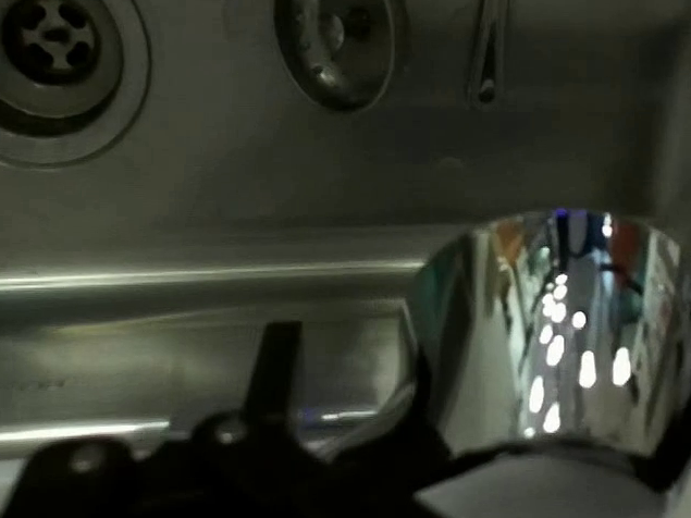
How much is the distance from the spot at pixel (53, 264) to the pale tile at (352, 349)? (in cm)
pale tile not visible
Point to the drain.
(28, 48)
